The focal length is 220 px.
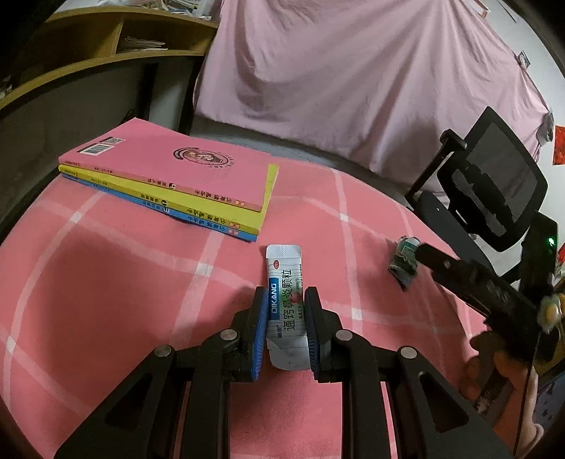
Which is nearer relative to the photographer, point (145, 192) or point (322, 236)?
point (145, 192)

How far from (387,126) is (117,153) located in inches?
35.79

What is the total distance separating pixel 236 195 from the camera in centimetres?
15.2

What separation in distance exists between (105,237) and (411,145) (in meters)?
1.059

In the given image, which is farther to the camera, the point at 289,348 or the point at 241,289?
the point at 241,289

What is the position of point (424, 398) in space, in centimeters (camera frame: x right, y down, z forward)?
(4.1, 4.6, 3.9)

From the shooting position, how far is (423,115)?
0.689 meters

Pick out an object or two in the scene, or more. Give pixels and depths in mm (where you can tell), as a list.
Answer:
- white medicine sachet [284, 279]: 130 mm
- black office chair [487, 184]
- pink checked cloth [106, 282]: 87 mm
- wooden shelf [106, 42]
- large pink sheet [353, 78]: 664 mm

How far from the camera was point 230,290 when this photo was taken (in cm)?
11.8

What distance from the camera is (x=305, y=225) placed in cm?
18.3

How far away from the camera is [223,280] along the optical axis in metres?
0.120

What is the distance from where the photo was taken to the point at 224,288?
11.7cm

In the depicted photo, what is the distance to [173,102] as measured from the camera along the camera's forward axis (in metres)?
0.814

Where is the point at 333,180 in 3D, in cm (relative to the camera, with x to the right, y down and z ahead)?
(6.1, -7.2, 25.8)

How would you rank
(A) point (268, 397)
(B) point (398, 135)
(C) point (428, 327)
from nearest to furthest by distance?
1. (A) point (268, 397)
2. (C) point (428, 327)
3. (B) point (398, 135)

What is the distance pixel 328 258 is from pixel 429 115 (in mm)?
973

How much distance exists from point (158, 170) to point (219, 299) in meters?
0.115

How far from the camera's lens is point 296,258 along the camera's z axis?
141mm
